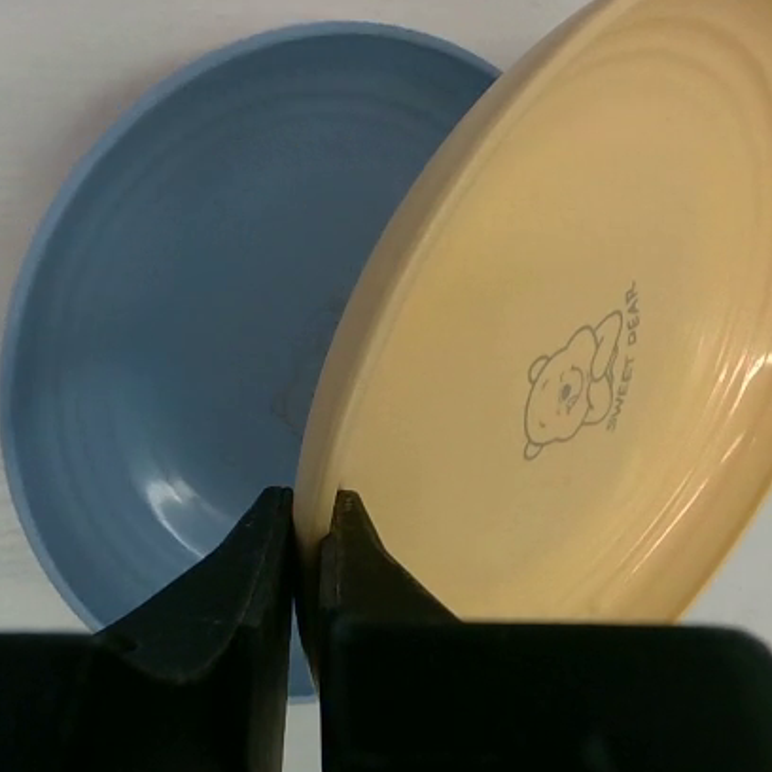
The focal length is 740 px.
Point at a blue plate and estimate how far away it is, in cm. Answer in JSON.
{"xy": [201, 250], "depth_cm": 20.7}
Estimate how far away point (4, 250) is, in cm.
20.7
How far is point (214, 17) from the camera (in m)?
0.207
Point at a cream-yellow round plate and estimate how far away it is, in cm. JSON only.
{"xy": [587, 341], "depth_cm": 19.0}
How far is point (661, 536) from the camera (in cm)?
23.8
